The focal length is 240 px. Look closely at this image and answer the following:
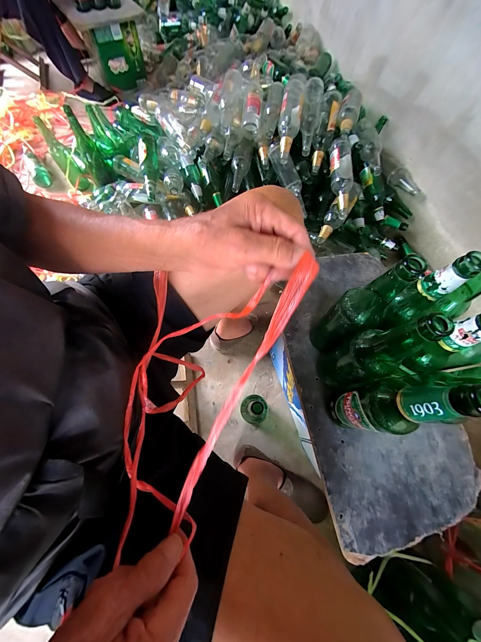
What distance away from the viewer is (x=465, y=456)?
450 millimetres

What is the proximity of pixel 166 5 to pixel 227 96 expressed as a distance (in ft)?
5.66

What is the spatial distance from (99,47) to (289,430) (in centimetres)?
225.3

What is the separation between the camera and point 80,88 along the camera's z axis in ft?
4.43

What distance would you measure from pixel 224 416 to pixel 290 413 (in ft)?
1.88

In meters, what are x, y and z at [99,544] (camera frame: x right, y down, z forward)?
(-0.143, 0.227, 0.241)

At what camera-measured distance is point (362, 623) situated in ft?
0.66

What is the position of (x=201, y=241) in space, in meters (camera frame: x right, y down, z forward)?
(-0.034, -0.068, 0.204)

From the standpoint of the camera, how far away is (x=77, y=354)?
278 mm

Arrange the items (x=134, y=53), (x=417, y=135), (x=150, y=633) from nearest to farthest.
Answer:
(x=150, y=633), (x=417, y=135), (x=134, y=53)

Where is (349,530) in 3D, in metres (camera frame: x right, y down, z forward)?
(0.179, 0.343, 0.389)

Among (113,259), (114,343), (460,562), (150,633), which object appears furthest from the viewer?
(460,562)

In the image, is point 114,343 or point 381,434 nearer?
point 114,343

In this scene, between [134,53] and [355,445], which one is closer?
[355,445]

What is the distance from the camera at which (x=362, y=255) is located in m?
0.60

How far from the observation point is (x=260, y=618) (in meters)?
0.20

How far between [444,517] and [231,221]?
587 millimetres

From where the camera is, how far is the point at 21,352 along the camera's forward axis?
0.22 m

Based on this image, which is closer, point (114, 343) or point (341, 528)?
point (114, 343)

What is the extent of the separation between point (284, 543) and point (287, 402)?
1.508ft

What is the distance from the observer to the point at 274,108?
0.84 metres

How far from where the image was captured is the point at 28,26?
1107 millimetres

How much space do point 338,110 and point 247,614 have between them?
48.36 inches
